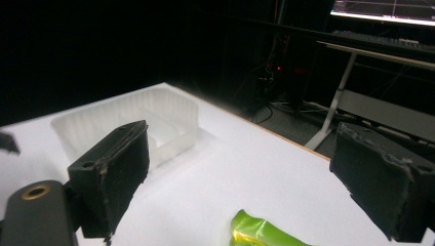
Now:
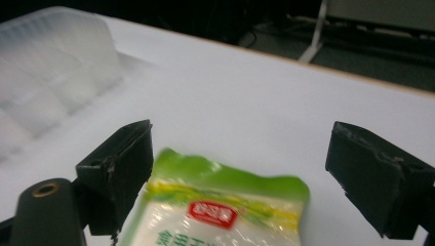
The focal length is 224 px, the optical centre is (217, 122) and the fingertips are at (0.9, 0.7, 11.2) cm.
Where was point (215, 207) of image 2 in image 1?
out of view
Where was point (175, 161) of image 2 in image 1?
[247, 220]
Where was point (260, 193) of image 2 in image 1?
out of view
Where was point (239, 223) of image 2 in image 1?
out of view
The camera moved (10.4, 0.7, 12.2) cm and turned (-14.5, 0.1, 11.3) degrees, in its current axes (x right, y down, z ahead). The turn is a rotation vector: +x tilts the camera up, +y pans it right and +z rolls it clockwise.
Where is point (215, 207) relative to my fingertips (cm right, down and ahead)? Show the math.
In image 1: out of view, so can't triangulate
Depth ≈ 18.0 cm
Right of the camera = (x - centre x) × depth / focal length = (215 - 217) × 18.0 / 224 = -0.2 cm
Down from the camera = (y - centre y) × depth / focal length = (207 - 122) × 18.0 / 224 = 6.8 cm
Offset = (right, down, depth) - fingertips = (-0.2, 6.8, 18.0) - (0.9, 0.7, 11.2) = (-1.1, 6.1, 6.8) cm
Between the fingers? no
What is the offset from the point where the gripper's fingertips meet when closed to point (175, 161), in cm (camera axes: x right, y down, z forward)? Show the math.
In image 1: (247, 220)
Lens distortion: small
Without the rotation = (247, 220) rotated by (14.5, -0.1, -11.3) degrees = (257, 151)
Parallax in x = 257 - 175 = 82 px
Pixels from centre = 257 - 217 = 40 px
Depth = (focal length × move right - pixels from centre × move ahead) / parallax = (224 × 10.4 - 40 × 12.2) / 82 = (2329.6 - 488) / 82 = 1841.6 / 82 = 22.5 cm
Right of the camera = (x - centre x) × depth / focal length = (175 - 217) × 22.5 / 224 = -4.2 cm
Down from the camera = (y - centre y) × depth / focal length = (161 - 122) × 22.5 / 224 = 3.9 cm
Offset = (right, down, depth) - fingertips = (-4.2, 3.9, 22.5) - (0.9, 0.7, 11.2) = (-5.1, 3.2, 11.3) cm
Between the fingers? no
